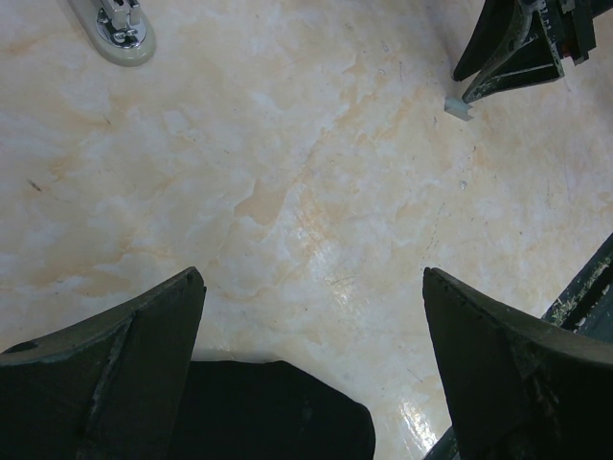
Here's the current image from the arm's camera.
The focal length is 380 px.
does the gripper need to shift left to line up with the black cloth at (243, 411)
yes
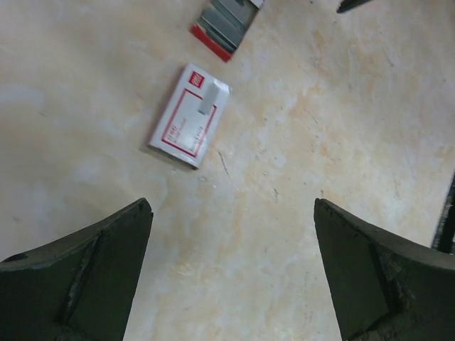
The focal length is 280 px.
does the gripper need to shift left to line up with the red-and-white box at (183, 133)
yes
